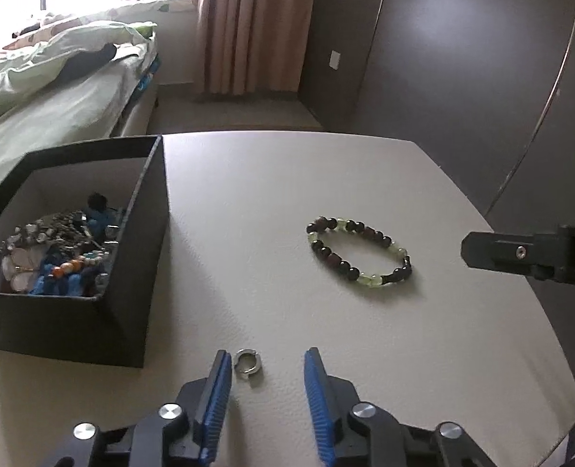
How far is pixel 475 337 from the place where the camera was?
0.157 metres

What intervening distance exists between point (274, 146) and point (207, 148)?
0.066 meters

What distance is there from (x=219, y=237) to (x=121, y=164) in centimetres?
8.1

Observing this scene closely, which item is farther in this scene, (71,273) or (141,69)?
(141,69)

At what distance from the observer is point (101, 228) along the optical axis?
133 millimetres

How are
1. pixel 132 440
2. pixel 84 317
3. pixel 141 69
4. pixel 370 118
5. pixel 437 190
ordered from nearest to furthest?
pixel 132 440 → pixel 84 317 → pixel 437 190 → pixel 141 69 → pixel 370 118

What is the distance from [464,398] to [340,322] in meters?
0.089

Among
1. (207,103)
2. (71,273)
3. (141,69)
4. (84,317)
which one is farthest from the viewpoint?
(207,103)

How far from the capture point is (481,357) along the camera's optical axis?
0.147 metres

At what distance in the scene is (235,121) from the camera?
1.363 metres

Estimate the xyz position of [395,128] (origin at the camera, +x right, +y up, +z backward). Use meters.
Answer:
(0.367, 0.365, -0.908)

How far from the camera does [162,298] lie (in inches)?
5.76

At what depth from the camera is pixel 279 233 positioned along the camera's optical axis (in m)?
0.196

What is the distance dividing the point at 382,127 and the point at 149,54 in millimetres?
959

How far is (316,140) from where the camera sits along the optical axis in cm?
30.7

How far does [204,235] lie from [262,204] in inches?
2.04

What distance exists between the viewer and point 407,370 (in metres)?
0.137

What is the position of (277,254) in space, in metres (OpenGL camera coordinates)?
(-0.006, -0.013, -0.182)

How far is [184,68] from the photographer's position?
57.02 inches

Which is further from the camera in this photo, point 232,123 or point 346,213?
point 232,123

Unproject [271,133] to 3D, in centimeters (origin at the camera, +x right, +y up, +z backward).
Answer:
(-1.6, 11.0, -30.6)

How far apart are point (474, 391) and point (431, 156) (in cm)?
78.1

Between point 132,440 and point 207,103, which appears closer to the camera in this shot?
point 132,440
